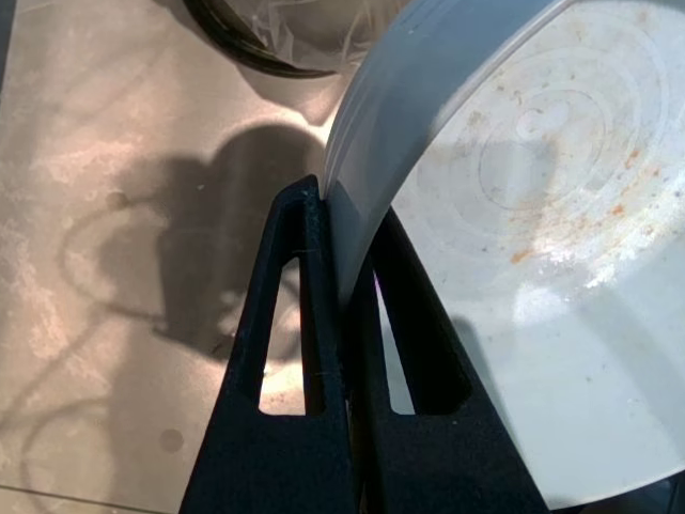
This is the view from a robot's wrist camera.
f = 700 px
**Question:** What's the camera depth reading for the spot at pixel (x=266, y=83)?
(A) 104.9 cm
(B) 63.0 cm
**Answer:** (B)

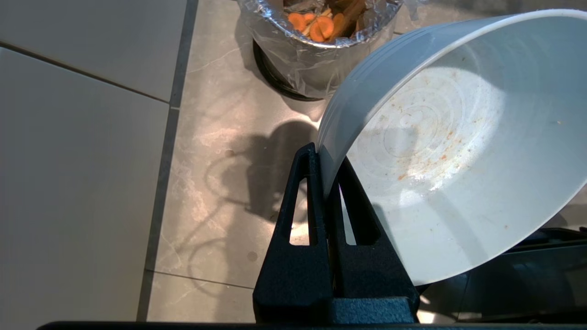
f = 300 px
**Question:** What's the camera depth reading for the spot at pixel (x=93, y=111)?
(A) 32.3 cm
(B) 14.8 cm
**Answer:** (A)

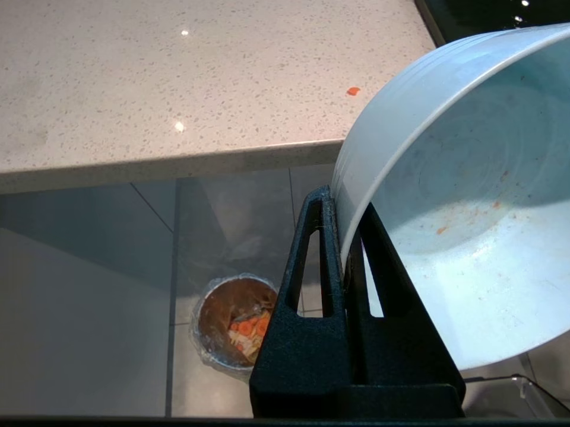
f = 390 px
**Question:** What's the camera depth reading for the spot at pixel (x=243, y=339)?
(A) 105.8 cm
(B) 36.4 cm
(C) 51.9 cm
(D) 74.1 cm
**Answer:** (A)

